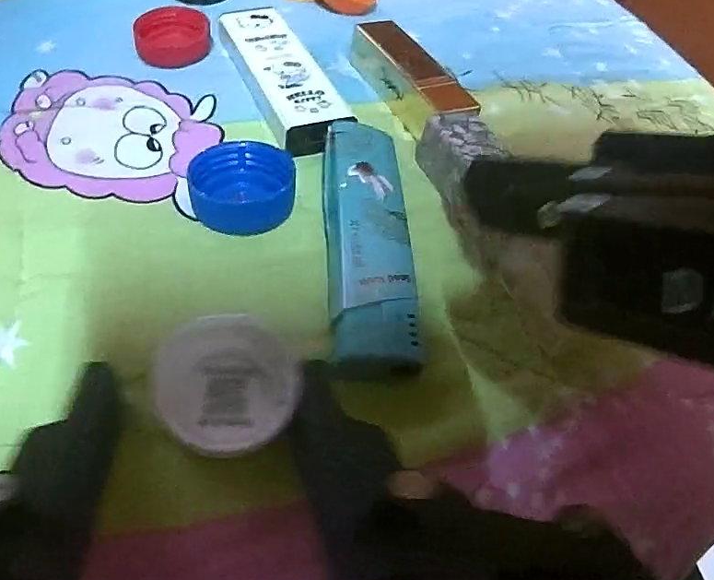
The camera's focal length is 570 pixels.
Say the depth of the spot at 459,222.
~17.3 centimetres
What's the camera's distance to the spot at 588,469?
~13.3 centimetres
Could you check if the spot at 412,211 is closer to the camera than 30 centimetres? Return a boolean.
true
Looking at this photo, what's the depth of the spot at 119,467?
~11.0 centimetres
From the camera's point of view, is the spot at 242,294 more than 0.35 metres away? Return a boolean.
false
